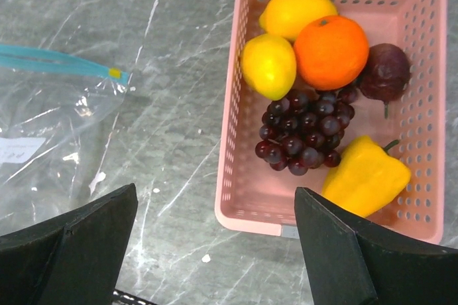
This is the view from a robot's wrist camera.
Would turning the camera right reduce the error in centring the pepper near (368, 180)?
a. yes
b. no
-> a. yes
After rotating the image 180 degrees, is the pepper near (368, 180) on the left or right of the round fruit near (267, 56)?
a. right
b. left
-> b. left
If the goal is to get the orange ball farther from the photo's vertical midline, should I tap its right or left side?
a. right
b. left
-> b. left
